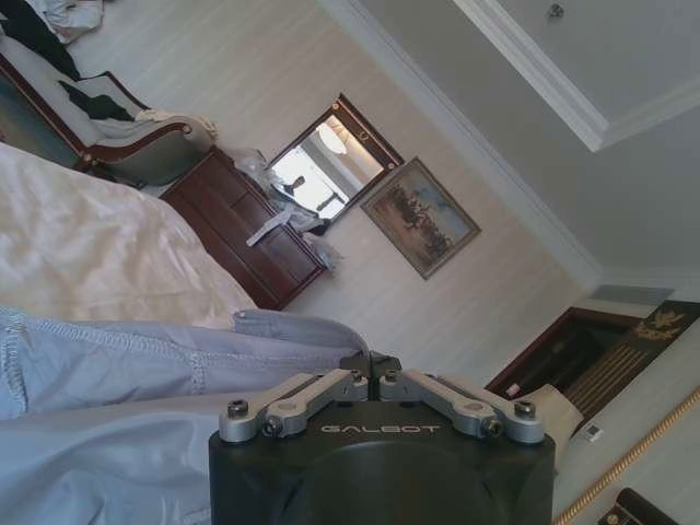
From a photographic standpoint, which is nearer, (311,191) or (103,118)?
(103,118)

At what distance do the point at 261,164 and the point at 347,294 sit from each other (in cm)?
121.6

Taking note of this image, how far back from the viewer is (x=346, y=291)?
3487mm

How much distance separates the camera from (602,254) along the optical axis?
10.940ft

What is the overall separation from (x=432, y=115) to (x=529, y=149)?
0.857m

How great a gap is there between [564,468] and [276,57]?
3480 millimetres

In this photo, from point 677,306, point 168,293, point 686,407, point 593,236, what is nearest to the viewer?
point 168,293

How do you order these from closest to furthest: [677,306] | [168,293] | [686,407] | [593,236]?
[168,293]
[686,407]
[677,306]
[593,236]

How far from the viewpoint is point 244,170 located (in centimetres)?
304.3

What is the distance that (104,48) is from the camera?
3442mm

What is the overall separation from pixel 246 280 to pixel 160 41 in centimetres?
215.8

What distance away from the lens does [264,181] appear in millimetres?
3070

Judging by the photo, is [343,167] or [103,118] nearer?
[103,118]

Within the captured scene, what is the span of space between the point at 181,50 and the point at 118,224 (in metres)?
3.073

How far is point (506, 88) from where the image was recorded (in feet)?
8.997

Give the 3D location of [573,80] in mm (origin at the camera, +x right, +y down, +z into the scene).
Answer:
(1302, -1054, 2411)

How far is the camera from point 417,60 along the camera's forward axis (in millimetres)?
3388

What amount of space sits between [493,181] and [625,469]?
90.16 inches

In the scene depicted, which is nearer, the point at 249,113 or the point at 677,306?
the point at 677,306

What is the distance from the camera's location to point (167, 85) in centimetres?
346.0

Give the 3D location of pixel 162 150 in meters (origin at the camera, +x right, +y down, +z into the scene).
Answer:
(-1.226, -0.773, 2.858)

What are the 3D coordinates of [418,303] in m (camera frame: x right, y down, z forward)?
(0.599, 0.312, 3.499)

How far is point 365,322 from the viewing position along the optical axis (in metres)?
3.490
